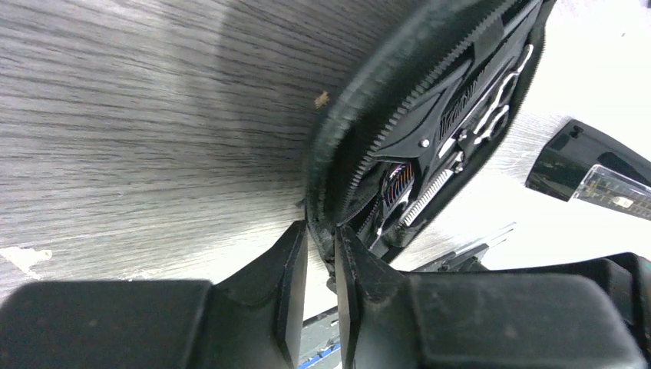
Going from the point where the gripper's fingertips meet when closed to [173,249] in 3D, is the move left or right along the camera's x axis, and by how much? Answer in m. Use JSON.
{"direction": "left", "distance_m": 0.055}

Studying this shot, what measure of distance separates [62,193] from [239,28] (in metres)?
0.068

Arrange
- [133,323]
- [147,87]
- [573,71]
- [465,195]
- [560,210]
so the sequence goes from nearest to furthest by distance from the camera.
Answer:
[133,323] → [147,87] → [465,195] → [573,71] → [560,210]

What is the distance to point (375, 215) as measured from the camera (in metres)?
0.175

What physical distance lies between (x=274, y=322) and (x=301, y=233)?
64 mm

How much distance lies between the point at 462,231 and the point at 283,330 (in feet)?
1.345

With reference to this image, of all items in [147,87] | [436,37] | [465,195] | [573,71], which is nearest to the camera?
[147,87]

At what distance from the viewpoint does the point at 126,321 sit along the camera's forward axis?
3.1 cm

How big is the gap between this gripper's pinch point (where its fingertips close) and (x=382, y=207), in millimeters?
41

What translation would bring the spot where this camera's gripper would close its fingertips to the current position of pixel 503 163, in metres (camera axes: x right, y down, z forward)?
(0.213, -0.044, 0.241)

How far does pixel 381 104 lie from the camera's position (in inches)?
4.87

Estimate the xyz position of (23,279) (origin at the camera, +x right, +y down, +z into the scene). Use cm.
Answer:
(-8.8, 2.7, 9.5)

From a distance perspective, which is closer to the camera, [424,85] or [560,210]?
[424,85]

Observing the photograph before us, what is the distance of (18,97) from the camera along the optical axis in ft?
0.242

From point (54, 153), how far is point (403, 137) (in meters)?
0.120

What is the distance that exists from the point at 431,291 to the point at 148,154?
9.5cm

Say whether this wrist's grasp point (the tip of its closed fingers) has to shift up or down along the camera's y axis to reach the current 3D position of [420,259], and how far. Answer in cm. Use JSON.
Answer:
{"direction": "down", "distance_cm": 6.4}

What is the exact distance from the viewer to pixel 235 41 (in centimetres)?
10.0

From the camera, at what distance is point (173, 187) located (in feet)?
0.368

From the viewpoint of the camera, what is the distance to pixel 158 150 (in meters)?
0.102

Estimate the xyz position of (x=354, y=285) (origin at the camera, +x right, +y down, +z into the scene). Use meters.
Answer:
(0.006, 0.023, 0.075)

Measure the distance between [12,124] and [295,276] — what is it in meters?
0.078

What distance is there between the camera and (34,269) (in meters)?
0.096

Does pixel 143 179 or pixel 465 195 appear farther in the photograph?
pixel 465 195

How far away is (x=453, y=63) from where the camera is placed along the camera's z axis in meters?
0.127

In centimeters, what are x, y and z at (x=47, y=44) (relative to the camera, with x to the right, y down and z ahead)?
(-6.1, -3.1, 7.2)
